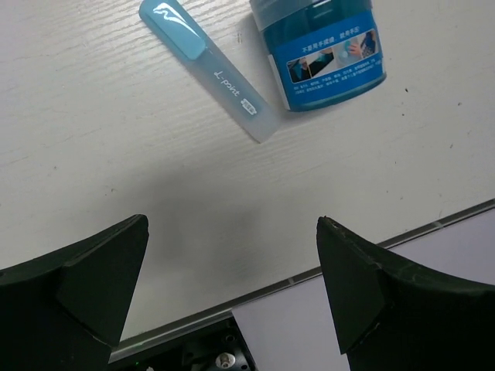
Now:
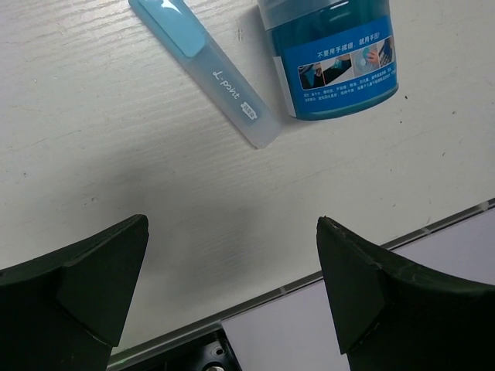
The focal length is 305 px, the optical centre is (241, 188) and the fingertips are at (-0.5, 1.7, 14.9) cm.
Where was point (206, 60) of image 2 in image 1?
[207, 62]
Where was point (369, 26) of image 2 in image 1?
[348, 21]
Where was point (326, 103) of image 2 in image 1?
[314, 95]
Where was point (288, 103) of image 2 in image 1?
[283, 98]
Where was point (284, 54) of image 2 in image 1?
[275, 52]
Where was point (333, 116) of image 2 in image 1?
[322, 106]
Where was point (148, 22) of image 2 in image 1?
[156, 32]
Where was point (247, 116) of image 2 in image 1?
[247, 111]
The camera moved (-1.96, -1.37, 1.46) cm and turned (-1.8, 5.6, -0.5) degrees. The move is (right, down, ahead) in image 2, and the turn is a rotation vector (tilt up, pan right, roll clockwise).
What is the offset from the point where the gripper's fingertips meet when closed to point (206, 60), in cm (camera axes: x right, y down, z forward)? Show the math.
Match in image 1: (207, 62)
Lens distortion: small
With the camera's turn undone = (207, 62) rotated by (1.8, -5.6, 0.5) degrees = (177, 48)
Disparity in x = 177 - 206 = -29 px
Pixels from centre = 177 - 241 = -64 px
Depth = (focal length * move right - pixels from centre * move ahead) / disparity = (305 * (-1.96) - (-64) * 1.46) / (-29) = (-597.8 - (-93.44)) / (-29) = -504.36 / (-29) = 17.4 cm
Right of the camera = (x - centre x) * depth / focal length = (206 - 241) * 17.4 / 305 = -2.0 cm
Down from the camera = (y - centre y) * depth / focal length = (60 - 188) * 17.4 / 305 = -7.3 cm
Offset = (right, down, depth) - fingertips = (-2.0, -7.3, 17.4) - (-0.5, 1.7, 14.9) = (-1.5, -9.0, 2.5) cm
Would closing now pinch that exact spot? no
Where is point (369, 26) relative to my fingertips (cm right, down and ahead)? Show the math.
Match in image 1: (348, 21)
Lens distortion: small
With the camera's turn undone = (348, 21) rotated by (1.8, -5.6, 0.5) degrees = (319, 14)
Disparity in x = 319 - 369 = -50 px
Pixels from centre = 319 - 241 = 78 px
Depth = (focal length * move right - pixels from centre * move ahead) / disparity = (305 * (-1.96) - 78 * 1.46) / (-50) = (-597.8 - 113.88) / (-50) = -711.68 / (-50) = 14.2 cm
Right of the camera ~ 6.0 cm
Down from the camera ~ -7.7 cm
Offset = (right, down, depth) - fingertips = (6.0, -7.7, 14.2) - (-0.5, 1.7, 14.9) = (6.5, -9.4, -0.7) cm
Would closing now pinch that exact spot? no
